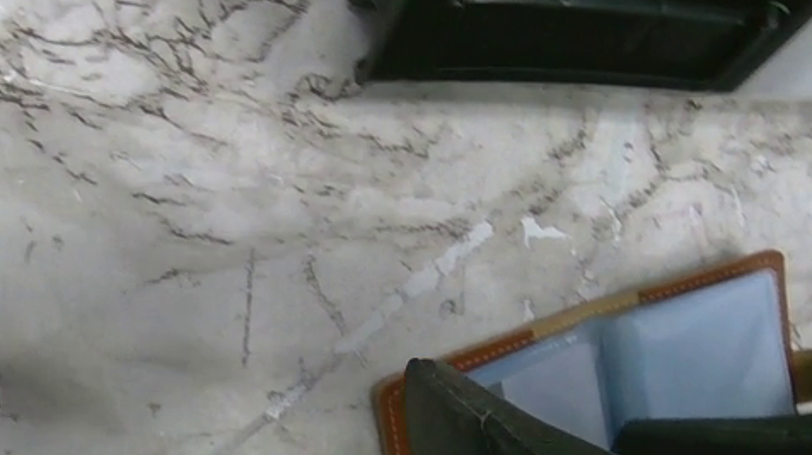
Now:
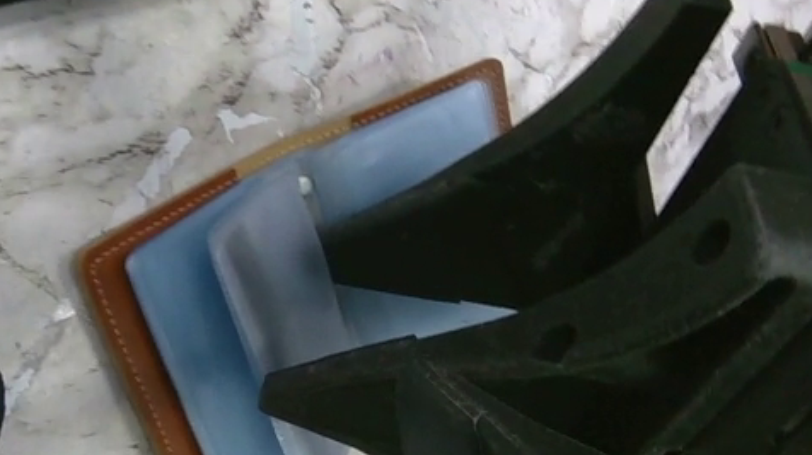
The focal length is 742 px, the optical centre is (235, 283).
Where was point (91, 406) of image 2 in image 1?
[341, 437]
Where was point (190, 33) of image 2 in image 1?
[516, 144]
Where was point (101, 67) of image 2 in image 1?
[435, 153]
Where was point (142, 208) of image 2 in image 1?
[435, 282]
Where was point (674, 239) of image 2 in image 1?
moved
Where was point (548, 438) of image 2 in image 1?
on the gripper
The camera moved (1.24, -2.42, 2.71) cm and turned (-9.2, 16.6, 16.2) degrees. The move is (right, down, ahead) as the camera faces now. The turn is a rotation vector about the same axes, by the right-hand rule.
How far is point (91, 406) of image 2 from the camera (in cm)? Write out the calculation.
Same point in image 1: (341, 437)
Lens distortion: small
Without the rotation = (341, 437) rotated by (9.2, -16.6, -16.2) degrees = (148, 311)
Disparity in y = 311 - 406 = -95 px
Pixels from centre = 311 - 283 = 28 px
Depth = (focal length * move down - pixels from centre * move ahead) / disparity = (742 * (-2.42) - 28 * 2.71) / (-95) = (-1795.64 - 75.88) / (-95) = -1871.52 / (-95) = 19.7 cm
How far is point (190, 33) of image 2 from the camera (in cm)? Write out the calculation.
Same point in image 1: (516, 144)
Lens distortion: small
Without the rotation = (516, 144) rotated by (9.2, -16.6, -16.2) degrees = (234, -16)
Disparity in y = -16 - 33 = -49 px
Pixels from centre = -16 - 283 = -299 px
Depth = (focal length * move down - pixels from centre * move ahead) / disparity = (742 * (-2.42) - (-299) * 2.71) / (-49) = (-1795.64 - (-810.29)) / (-49) = -985.35 / (-49) = 20.1 cm
